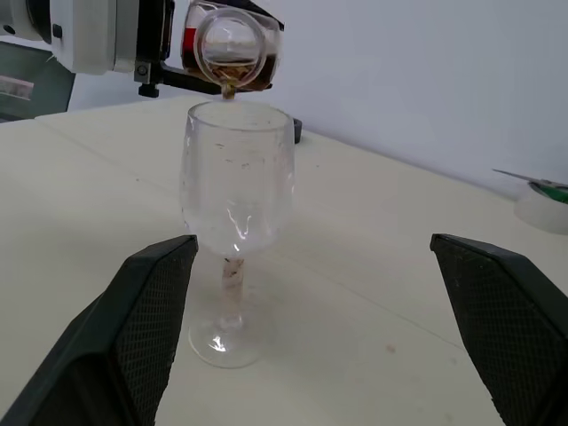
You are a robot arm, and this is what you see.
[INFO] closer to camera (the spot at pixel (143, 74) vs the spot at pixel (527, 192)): The spot at pixel (143, 74).
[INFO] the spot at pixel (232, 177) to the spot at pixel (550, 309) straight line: 144 mm.
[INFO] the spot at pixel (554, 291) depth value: 66 mm.
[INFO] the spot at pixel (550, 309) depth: 62 mm.
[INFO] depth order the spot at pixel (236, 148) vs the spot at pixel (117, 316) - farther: The spot at pixel (236, 148).
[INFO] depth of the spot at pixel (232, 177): 181 mm.
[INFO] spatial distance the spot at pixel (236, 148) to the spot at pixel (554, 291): 138 mm.
